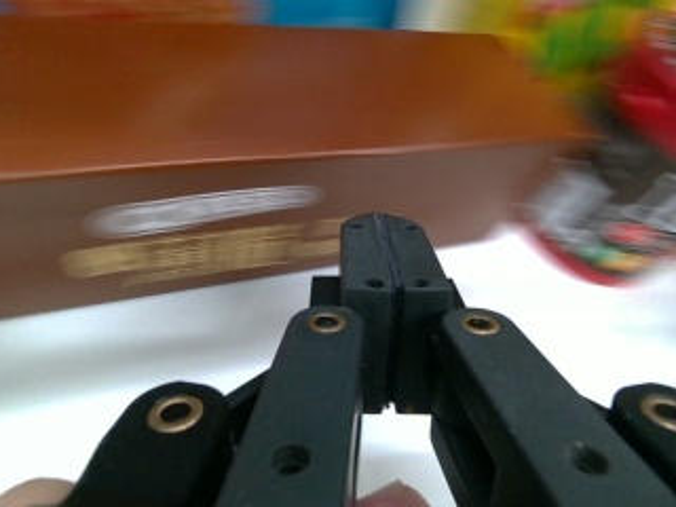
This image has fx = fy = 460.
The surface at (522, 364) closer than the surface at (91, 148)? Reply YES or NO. YES
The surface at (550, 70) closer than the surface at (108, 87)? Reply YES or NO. NO
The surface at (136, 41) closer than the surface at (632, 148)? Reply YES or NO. YES
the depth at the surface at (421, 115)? 11.8 cm
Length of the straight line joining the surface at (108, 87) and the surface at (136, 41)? 1.7 cm
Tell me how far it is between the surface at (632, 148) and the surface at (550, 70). 5.8 cm
